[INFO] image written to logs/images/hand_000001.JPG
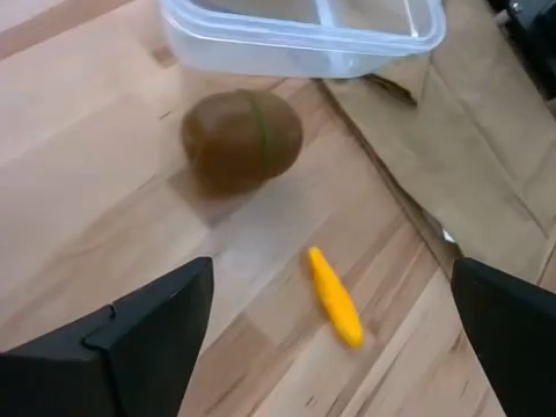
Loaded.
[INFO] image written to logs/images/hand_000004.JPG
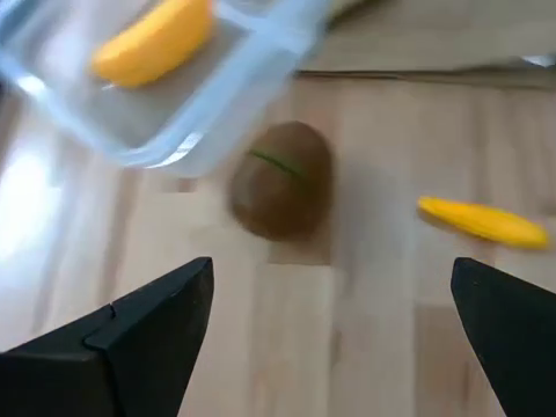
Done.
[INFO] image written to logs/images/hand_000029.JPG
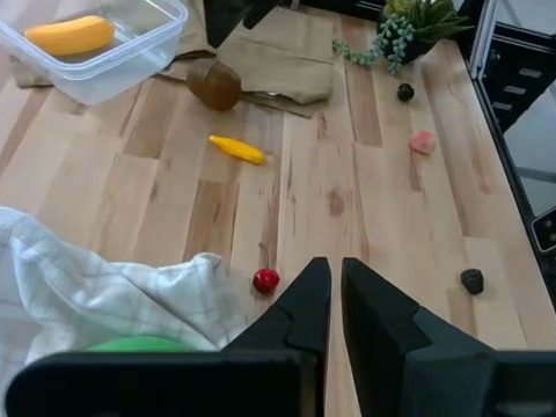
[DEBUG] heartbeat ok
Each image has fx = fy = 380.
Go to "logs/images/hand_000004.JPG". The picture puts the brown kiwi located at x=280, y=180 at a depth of 18.8 cm.
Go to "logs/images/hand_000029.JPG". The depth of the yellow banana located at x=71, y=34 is 44.8 cm.
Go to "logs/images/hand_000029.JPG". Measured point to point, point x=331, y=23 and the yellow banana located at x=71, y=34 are 38.1 cm apart.
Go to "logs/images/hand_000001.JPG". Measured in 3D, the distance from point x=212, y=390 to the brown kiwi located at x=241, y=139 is 13.1 cm.
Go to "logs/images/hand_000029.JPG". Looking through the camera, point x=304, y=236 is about 39.4 cm away.
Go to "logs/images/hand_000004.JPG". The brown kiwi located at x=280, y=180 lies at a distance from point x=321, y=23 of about 13.3 cm.
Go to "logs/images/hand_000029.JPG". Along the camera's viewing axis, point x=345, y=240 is 40.0 cm out.
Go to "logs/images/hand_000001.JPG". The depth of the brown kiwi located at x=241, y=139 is 18.8 cm.
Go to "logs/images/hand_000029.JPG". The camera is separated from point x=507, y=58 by 69.0 cm.
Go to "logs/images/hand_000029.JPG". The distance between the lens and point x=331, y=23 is 61.6 cm.
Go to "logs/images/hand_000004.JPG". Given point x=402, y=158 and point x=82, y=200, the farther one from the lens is point x=82, y=200.
